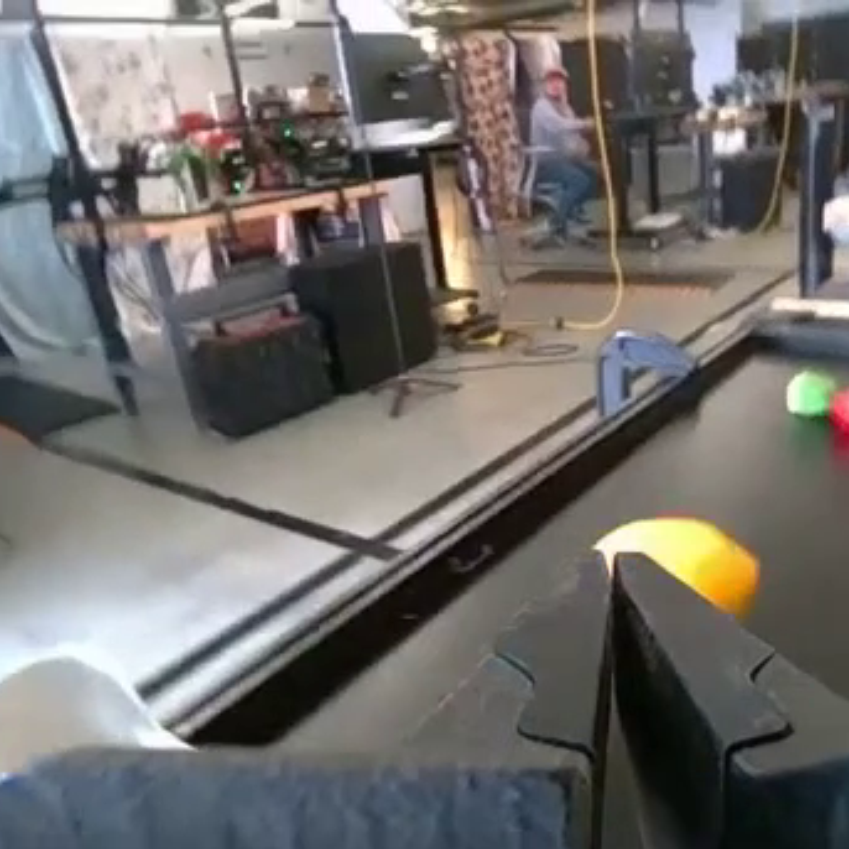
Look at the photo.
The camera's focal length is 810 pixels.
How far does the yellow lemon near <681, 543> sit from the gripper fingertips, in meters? 0.25 m.
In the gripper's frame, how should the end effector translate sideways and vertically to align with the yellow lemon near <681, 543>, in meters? Right 0.05 m; down 0.10 m.
